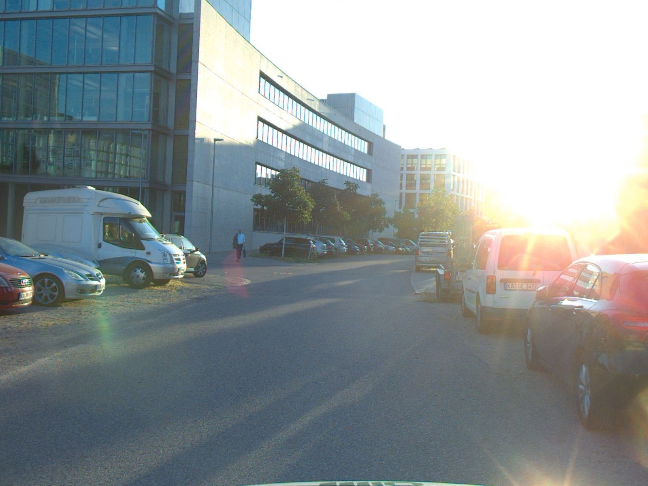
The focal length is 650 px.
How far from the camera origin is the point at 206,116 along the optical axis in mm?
41624

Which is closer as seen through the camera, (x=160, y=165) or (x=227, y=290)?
(x=227, y=290)

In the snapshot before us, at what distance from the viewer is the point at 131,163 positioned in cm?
4164

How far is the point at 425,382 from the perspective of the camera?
290 inches

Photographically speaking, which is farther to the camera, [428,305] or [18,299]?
[428,305]

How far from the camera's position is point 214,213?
144 ft

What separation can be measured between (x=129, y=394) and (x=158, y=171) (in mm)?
38157

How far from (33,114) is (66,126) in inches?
110

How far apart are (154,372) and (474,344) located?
16.5 feet

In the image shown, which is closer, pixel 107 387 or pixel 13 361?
pixel 107 387

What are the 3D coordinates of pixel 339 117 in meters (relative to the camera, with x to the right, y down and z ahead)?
(1.76, -13.68, 74.71)

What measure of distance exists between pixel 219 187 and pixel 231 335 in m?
34.5

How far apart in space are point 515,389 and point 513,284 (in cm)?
423

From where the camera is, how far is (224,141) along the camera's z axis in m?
44.9

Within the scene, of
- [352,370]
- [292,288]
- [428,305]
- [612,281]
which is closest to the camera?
[612,281]

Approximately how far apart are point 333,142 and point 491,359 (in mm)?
65345

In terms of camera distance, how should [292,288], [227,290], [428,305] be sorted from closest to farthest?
[428,305]
[227,290]
[292,288]

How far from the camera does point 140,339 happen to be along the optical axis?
10188 millimetres

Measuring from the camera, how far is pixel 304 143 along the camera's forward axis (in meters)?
65.2

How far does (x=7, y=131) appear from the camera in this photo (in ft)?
143

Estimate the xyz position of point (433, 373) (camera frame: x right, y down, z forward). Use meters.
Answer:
(1.32, 1.50, 7.92)

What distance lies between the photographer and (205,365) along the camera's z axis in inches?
323

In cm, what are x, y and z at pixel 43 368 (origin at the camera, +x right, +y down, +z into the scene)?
(-332, 141, 780)
